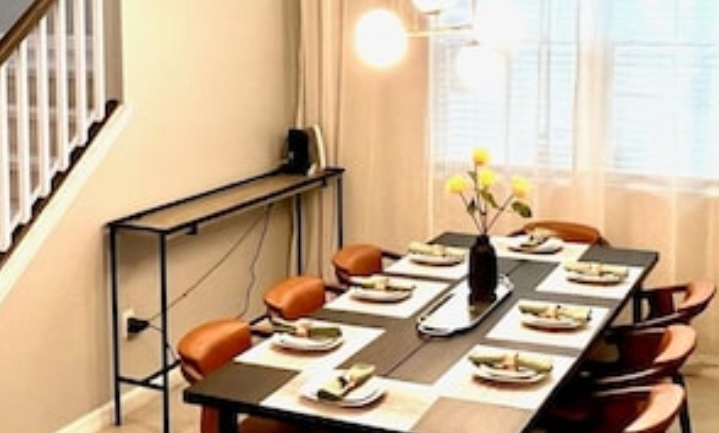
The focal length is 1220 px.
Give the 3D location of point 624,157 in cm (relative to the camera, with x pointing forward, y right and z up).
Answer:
(596, 129, 29)

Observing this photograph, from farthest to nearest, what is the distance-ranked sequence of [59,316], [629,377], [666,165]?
[666,165], [59,316], [629,377]

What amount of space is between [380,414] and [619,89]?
3097 millimetres

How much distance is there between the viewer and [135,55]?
17.6ft

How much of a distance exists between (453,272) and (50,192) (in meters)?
1.67

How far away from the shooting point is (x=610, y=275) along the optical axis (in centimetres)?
462

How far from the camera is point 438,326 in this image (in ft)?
13.4

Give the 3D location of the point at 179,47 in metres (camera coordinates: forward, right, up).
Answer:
(5.66, -0.84, 0.79)

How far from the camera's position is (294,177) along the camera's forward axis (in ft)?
21.2

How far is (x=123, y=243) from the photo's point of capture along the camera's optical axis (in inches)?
211

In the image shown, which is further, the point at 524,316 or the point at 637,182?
the point at 637,182

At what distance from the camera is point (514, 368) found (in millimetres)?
3586

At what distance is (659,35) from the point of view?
577 cm

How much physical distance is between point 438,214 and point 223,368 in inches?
116

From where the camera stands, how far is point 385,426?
126 inches

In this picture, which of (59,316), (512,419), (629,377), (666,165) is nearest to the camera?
(512,419)

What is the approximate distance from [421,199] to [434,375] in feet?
9.69

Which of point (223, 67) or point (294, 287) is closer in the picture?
point (294, 287)

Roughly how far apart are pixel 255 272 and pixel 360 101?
1081 mm

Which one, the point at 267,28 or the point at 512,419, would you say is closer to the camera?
the point at 512,419

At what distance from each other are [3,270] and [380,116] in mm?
2511

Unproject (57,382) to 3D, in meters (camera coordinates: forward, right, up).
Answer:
(4.99, -1.24, -0.68)

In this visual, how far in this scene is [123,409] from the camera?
545cm
